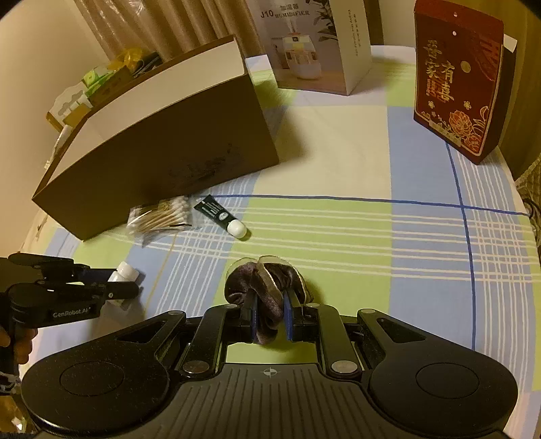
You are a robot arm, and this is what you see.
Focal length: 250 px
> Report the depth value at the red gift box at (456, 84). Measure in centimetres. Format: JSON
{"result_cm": 16.6}
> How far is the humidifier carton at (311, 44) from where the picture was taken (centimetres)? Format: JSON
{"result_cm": 28.0}
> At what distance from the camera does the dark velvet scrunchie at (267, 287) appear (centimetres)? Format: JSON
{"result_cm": 12.8}
